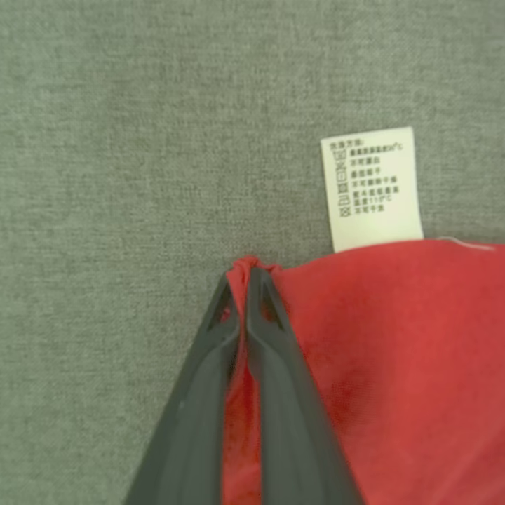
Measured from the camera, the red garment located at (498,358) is 9.5 cm away.
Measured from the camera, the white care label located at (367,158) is 9.0 cm away.
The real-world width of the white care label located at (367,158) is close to 2.5 cm.
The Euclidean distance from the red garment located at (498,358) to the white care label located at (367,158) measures 6.9 cm.
